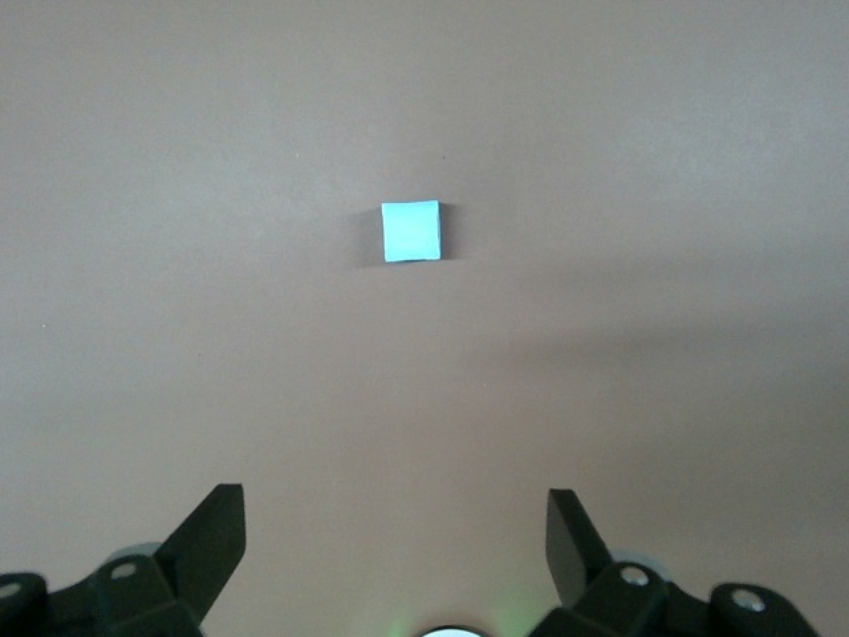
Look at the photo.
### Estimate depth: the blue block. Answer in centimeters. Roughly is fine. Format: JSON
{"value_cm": 54}

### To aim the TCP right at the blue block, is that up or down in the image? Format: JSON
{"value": "up"}

